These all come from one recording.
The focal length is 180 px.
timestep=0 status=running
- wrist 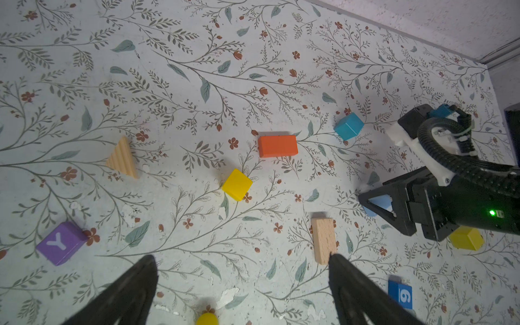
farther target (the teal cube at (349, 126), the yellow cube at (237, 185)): teal cube
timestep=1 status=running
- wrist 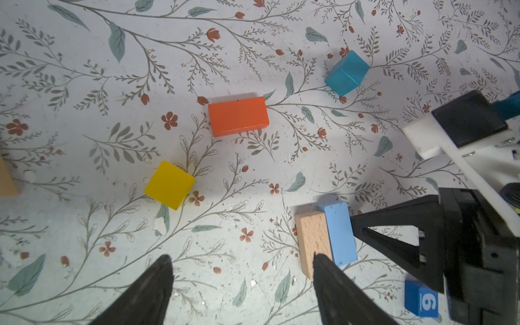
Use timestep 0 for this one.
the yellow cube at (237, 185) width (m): 0.031
